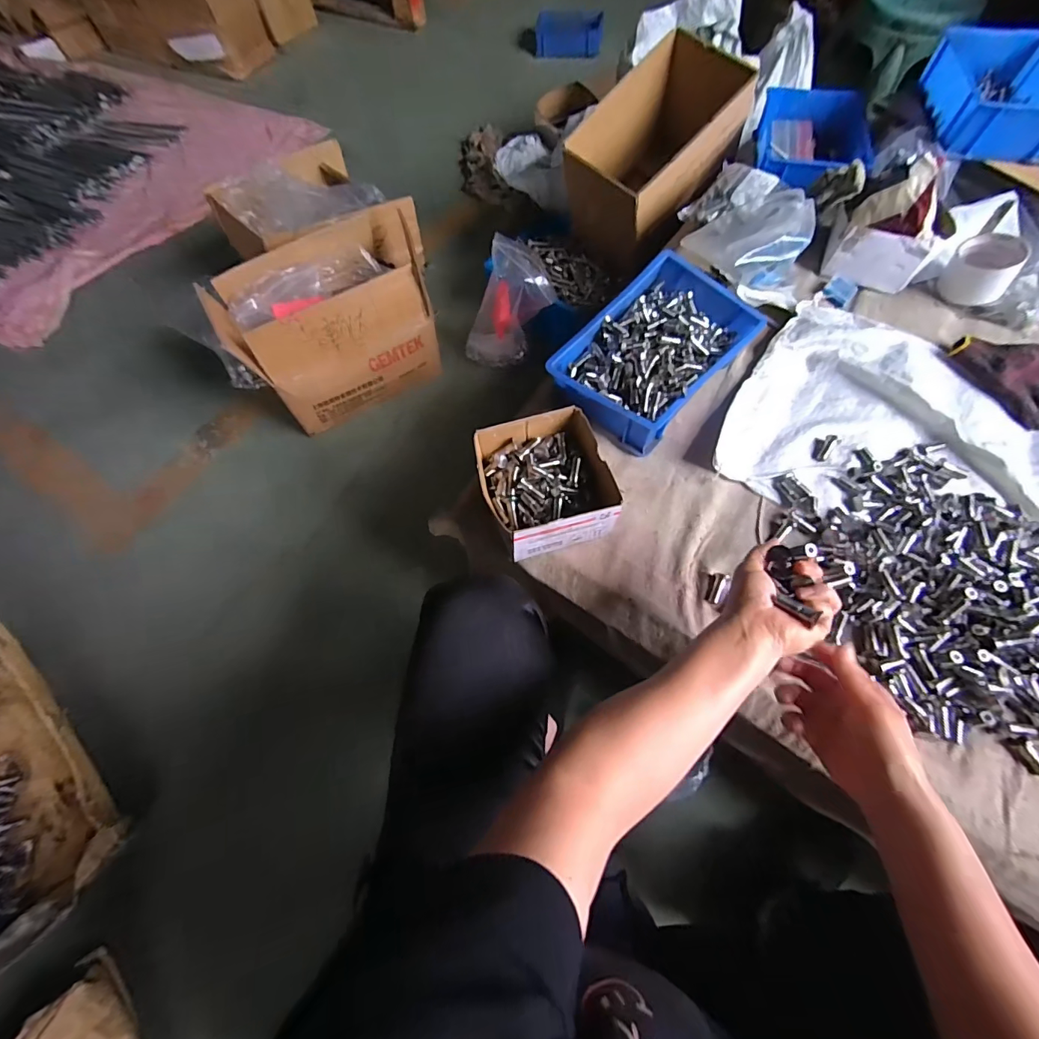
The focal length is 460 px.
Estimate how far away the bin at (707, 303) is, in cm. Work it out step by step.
Edge pixels: (720, 284), (591, 422)
Real span ~ 25.9 cm
Span in the image = sqrt((720 - 591)**2 + (422 - 284)**2) = 189 px
Distance = focal length * real span / span in the image = 460 * 25.9 / 189 = 63.0 cm
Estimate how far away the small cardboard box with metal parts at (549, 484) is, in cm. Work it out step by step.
Edge pixels: (528, 417), (567, 547)
Real span ~ 16.5 cm
Span in the image = sqrt((567 - 528)**2 + (547 - 417)**2) = 136 px
Distance = focal length * real span / span in the image = 460 * 16.5 / 136 = 55.8 cm
